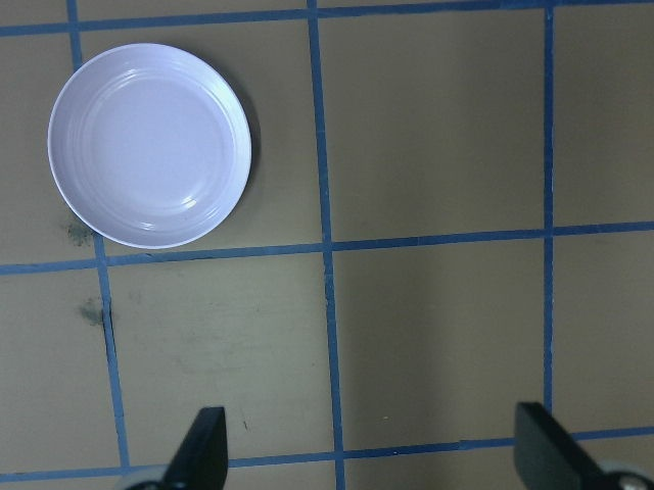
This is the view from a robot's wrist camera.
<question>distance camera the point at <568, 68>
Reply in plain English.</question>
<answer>Somewhere near 49.1cm.</answer>
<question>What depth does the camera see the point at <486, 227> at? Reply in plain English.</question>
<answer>Maybe 50.8cm.</answer>
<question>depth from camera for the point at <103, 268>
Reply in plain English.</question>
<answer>50.1cm, roughly.</answer>
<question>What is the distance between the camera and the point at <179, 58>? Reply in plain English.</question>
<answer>The depth is 46.0cm.</answer>
